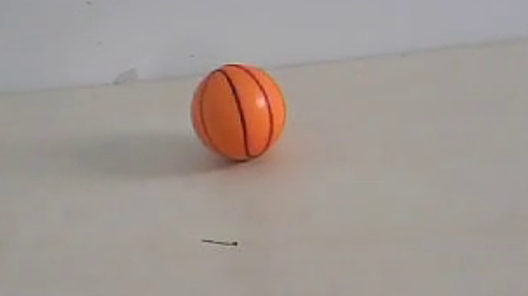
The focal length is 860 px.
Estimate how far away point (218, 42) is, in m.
0.67
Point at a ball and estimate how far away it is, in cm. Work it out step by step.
Pixel: (241, 110)
Edge pixels: (190, 113), (286, 113)
Size in the image = 286 - 190 = 96 px
True size ≈ 5.9 cm
Depth = focal length · true size / size in the image = 860 · 5.9 / 96 = 52.9 cm
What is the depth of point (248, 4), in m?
0.65
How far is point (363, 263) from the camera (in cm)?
43.2
